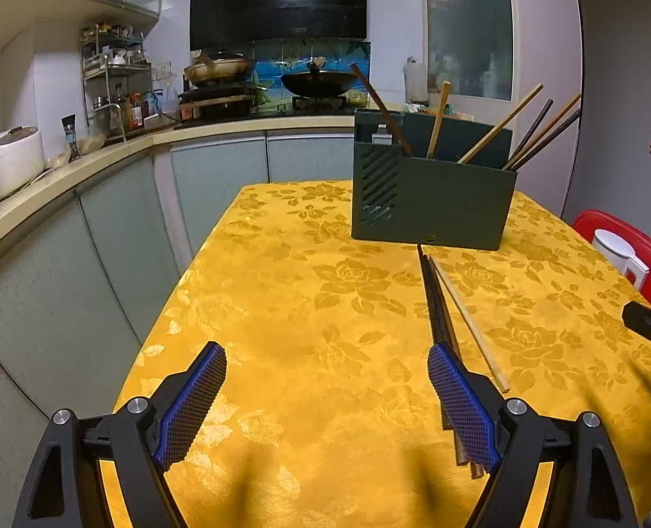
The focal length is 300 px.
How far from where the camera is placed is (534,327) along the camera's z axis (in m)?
0.23

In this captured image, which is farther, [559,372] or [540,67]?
[540,67]

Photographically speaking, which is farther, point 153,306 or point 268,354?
point 153,306

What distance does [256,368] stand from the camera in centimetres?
21.2

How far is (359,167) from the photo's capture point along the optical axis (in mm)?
333

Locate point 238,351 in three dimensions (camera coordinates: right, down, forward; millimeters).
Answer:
(-70, 71, 226)

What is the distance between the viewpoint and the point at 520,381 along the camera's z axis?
0.612 feet

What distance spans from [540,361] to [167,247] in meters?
1.24

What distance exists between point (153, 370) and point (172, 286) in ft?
3.52

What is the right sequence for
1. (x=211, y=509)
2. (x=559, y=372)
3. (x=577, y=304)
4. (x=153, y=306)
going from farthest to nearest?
(x=153, y=306) → (x=577, y=304) → (x=559, y=372) → (x=211, y=509)

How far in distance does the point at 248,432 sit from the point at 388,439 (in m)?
0.09

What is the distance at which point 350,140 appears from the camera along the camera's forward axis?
3.140 ft

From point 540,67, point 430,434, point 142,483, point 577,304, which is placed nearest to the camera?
point 142,483

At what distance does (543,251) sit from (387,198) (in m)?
0.26

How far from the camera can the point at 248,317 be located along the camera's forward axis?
261 mm

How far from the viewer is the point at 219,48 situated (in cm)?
111.4

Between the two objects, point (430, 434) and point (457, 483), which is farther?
point (430, 434)

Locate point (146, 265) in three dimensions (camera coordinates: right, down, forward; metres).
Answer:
(-0.638, 0.002, 0.916)

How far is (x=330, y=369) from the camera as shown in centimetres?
21.2

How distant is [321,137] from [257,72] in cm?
70.4

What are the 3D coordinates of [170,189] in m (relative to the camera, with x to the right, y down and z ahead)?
(-0.597, -0.287, 1.004)

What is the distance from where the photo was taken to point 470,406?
0.243ft

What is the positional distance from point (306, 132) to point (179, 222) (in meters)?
0.61
